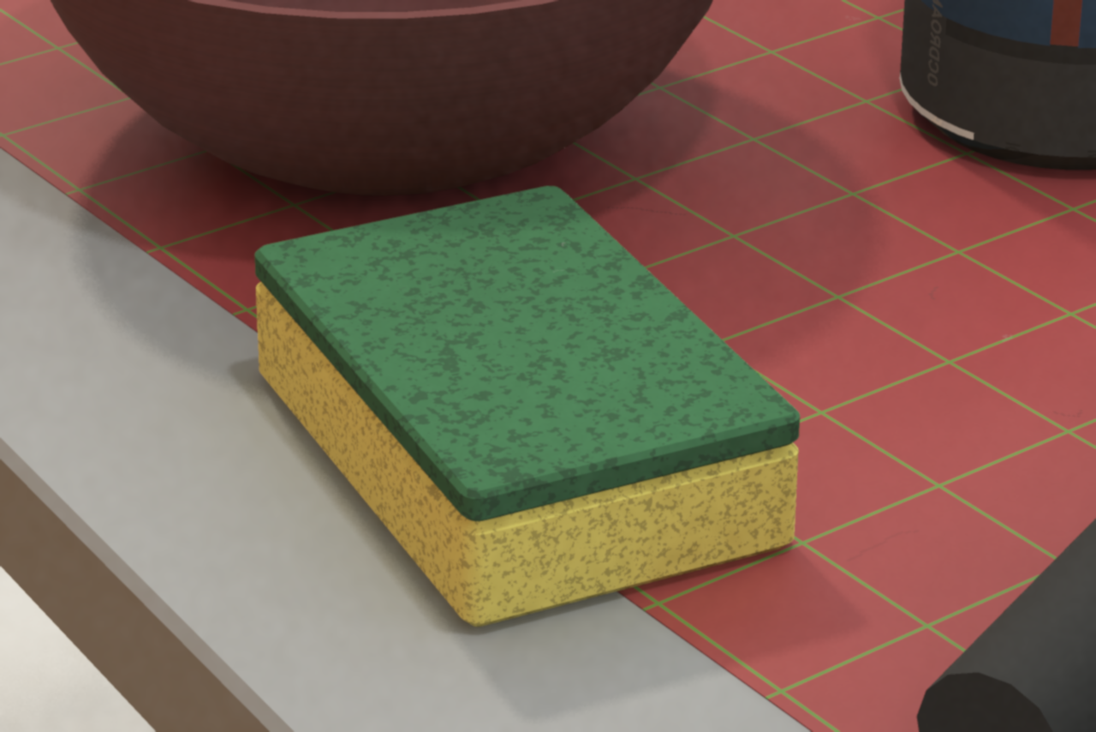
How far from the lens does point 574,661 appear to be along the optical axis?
58.2cm

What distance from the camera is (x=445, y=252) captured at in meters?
0.649

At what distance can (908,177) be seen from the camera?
29.12 inches

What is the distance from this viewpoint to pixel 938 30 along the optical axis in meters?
0.739

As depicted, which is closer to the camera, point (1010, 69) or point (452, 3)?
point (1010, 69)

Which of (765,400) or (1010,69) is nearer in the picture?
(765,400)

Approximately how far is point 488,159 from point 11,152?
0.111 metres

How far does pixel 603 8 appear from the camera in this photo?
2.227ft

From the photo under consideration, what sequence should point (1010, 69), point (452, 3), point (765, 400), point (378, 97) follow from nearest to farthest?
point (765, 400) → point (378, 97) → point (1010, 69) → point (452, 3)

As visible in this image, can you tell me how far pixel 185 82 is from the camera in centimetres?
68.8

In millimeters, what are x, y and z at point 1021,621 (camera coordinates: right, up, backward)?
(74, -40, -548)

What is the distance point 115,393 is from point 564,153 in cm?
13.3

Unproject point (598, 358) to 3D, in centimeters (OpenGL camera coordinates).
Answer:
(0.9, 0.1, -61.5)

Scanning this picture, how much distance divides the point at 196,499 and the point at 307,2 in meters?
0.197

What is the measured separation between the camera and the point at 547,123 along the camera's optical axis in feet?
2.293

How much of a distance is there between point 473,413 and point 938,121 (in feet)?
0.615

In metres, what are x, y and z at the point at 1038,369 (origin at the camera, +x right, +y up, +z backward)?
(0.094, -0.001, -0.669)

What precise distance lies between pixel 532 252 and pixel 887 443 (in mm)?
74

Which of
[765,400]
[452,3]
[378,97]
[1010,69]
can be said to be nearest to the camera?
[765,400]

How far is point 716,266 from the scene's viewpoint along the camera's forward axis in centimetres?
70.4

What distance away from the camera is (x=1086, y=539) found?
0.572m

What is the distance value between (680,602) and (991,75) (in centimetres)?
18.2
